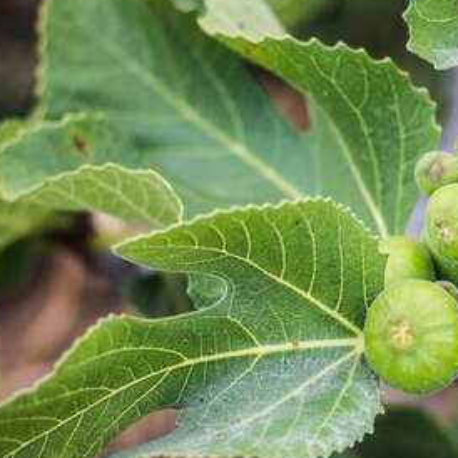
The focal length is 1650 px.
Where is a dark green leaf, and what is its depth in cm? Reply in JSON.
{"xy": [226, 109], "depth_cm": 53.2}
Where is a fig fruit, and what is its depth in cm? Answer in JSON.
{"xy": [417, 336], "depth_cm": 41.0}
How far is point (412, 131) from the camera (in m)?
0.477
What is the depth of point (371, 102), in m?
0.479
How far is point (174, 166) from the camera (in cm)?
52.3
